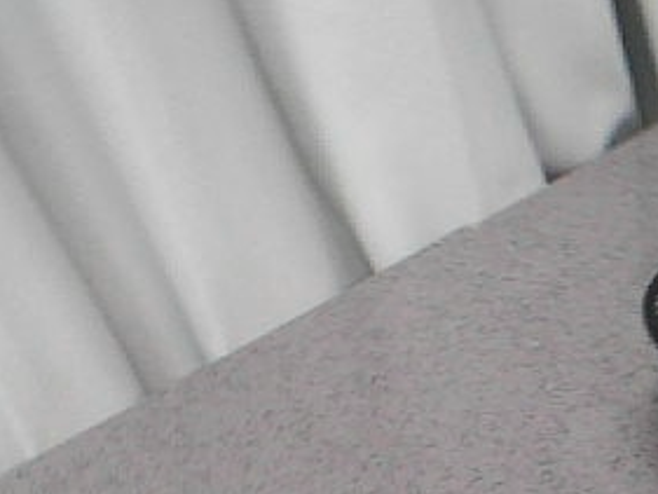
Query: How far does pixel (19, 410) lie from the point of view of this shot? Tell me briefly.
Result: Looking through the camera, pixel (19, 410) is about 58.9 cm away.
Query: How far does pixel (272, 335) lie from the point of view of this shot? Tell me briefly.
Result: Looking through the camera, pixel (272, 335) is about 65.3 cm away.
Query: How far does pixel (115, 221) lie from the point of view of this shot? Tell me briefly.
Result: Looking through the camera, pixel (115, 221) is about 60.2 cm away.
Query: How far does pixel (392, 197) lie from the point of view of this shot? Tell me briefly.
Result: Looking through the camera, pixel (392, 197) is about 66.4 cm away.
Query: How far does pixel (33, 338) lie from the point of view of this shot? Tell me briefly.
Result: Looking through the camera, pixel (33, 338) is about 57.5 cm away.
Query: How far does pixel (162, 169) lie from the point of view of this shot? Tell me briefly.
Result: Looking through the camera, pixel (162, 169) is about 57.6 cm away.
